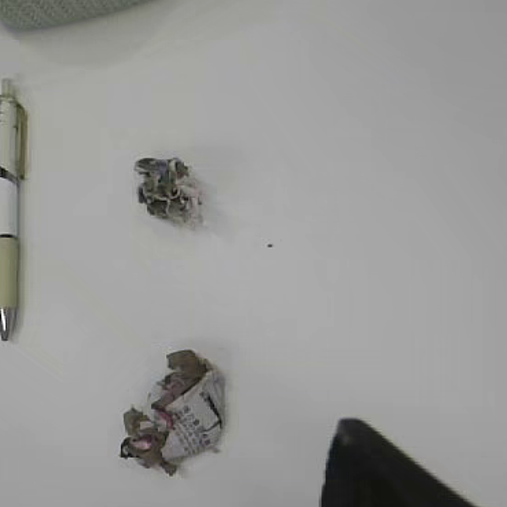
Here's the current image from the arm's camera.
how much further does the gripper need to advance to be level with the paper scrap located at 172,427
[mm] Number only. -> 147
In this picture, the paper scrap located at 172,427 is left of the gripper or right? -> right
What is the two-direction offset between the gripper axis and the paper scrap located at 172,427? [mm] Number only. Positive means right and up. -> (13, -100)
